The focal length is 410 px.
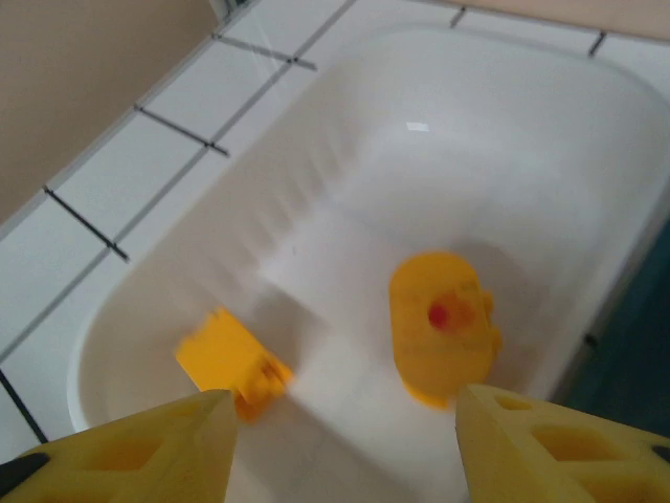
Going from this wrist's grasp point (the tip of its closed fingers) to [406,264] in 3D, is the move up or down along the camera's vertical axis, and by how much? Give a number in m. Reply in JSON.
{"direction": "up", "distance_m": 0.031}

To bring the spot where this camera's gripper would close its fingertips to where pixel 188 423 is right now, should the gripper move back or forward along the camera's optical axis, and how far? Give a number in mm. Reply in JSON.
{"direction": "back", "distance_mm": 20}

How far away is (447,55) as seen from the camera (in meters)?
0.21

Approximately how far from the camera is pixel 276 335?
0.717 feet

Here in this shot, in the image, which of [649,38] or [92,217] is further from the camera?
[92,217]

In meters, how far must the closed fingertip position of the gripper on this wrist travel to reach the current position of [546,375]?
0.07

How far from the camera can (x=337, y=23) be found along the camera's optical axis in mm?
344

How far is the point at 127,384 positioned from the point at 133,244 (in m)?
0.13

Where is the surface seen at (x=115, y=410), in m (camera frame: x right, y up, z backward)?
(-0.087, -0.061, -0.162)

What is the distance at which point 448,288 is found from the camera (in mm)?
173

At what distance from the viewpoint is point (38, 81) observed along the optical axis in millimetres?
356

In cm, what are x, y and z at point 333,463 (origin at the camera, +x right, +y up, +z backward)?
(-0.1, -9.2, -18.2)

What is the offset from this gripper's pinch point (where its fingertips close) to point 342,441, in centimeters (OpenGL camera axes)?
(0.2, -4.9, -9.2)

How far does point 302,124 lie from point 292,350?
0.12 m

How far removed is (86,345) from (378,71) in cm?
19.7

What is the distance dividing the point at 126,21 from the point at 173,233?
317 millimetres

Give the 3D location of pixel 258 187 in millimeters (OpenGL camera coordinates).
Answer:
(-40, 36, -215)

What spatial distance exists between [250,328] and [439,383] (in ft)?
0.36

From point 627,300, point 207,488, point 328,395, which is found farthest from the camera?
point 328,395

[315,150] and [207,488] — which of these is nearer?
[207,488]

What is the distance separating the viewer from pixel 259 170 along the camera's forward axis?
0.693 feet

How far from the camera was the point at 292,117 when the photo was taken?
21.2 centimetres

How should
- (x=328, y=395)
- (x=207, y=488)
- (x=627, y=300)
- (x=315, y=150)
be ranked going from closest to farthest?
(x=207, y=488), (x=627, y=300), (x=328, y=395), (x=315, y=150)

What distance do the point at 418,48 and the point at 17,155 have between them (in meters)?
0.36

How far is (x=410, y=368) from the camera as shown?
0.16 metres

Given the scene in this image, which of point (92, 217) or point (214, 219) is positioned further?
point (92, 217)

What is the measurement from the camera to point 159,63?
0.43 metres
